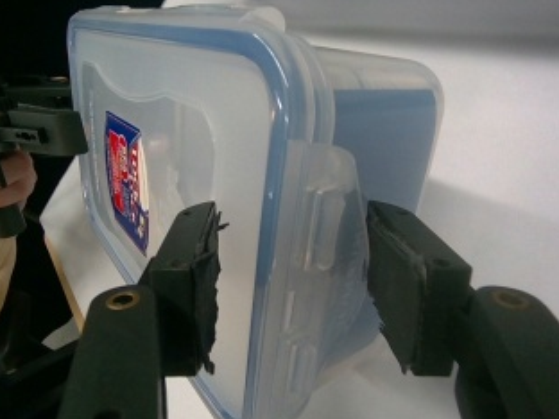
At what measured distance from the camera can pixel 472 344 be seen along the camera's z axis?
0.220 ft

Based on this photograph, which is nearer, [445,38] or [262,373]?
[262,373]

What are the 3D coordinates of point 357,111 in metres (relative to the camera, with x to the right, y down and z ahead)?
(0.018, -0.022, 0.090)

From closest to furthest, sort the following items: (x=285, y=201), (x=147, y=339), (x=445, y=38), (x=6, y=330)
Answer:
(x=147, y=339) < (x=285, y=201) < (x=445, y=38) < (x=6, y=330)

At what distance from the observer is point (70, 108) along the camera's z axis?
0.846 ft

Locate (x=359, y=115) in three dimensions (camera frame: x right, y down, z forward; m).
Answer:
(0.018, -0.022, 0.090)

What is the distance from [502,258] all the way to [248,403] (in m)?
0.110

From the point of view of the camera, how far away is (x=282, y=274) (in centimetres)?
8.4

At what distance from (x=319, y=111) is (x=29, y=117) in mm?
188

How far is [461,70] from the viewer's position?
0.609ft

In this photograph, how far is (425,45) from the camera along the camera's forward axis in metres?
0.203

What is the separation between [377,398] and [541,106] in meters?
0.134

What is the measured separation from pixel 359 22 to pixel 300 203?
0.199 m

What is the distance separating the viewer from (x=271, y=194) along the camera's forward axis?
0.261ft

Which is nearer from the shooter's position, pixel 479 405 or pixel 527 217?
pixel 479 405

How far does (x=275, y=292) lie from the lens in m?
0.085

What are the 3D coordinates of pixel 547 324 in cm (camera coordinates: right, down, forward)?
(4.1, 1.8, 6.2)

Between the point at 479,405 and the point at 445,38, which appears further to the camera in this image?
the point at 445,38

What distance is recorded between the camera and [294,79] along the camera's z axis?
0.074m

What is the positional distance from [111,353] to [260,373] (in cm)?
5.0

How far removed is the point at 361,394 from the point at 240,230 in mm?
111

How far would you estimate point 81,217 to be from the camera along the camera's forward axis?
0.393m

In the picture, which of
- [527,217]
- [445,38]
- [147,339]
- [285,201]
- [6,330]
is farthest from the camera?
[6,330]
